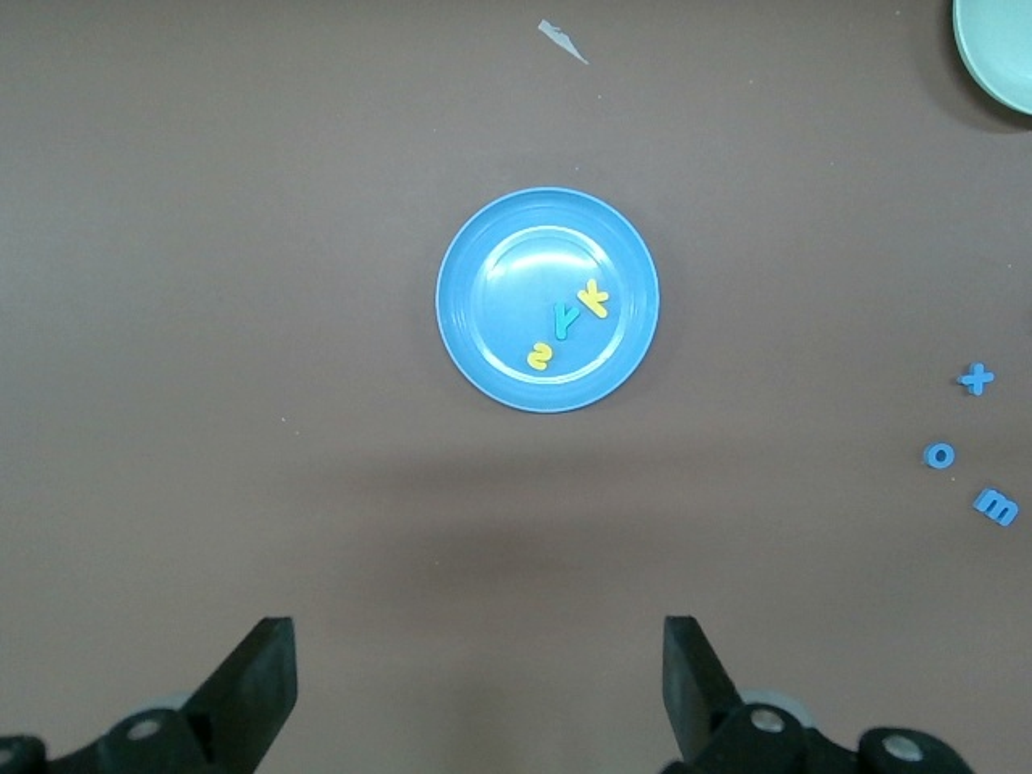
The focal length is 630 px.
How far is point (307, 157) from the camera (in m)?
0.559
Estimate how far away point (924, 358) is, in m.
0.579
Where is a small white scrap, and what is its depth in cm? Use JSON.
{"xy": [557, 36], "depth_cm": 54.6}
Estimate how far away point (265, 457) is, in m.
0.593
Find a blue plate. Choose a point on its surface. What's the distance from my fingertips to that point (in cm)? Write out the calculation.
Where the fingertips would meet: pixel (481, 630), depth ~ 16.4 cm
Blue plate: pixel (545, 282), depth ~ 56.6 cm
Ahead = object depth - fingertip depth = 56.6 - 16.4 = 40.2 cm
Right of the fingertips ~ 3.3 cm
Down from the fingertips ~ -16.3 cm
Straight-line distance = sqrt(ahead**2 + right**2 + down**2) = sqrt(40.2**2 + 3.3**2 + (-16.3)**2) = 43.5 cm
